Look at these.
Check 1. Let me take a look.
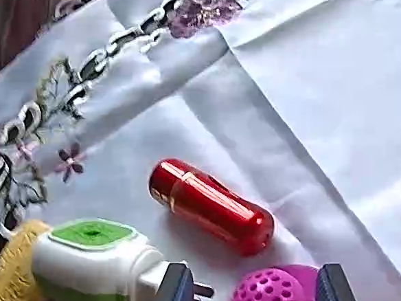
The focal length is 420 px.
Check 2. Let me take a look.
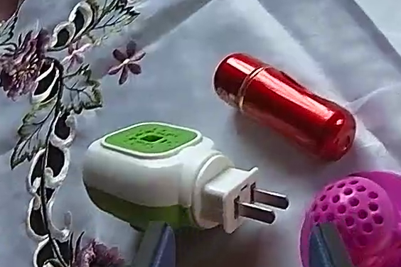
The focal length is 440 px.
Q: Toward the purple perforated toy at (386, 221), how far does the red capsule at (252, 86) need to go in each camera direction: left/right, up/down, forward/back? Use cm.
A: Right 4.1 cm, then down 4.6 cm, then back 6.4 cm
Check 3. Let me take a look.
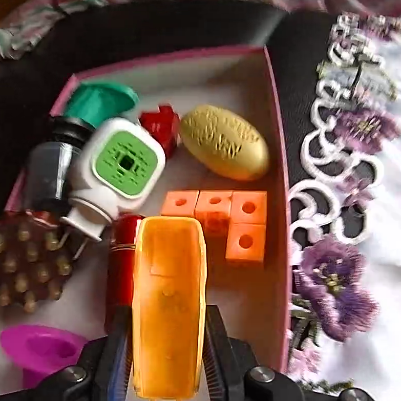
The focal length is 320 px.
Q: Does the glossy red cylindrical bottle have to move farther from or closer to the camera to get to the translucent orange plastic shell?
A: Closer
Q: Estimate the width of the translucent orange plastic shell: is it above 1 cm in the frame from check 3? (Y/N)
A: Y
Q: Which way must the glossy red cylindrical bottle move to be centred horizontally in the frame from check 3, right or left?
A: Right
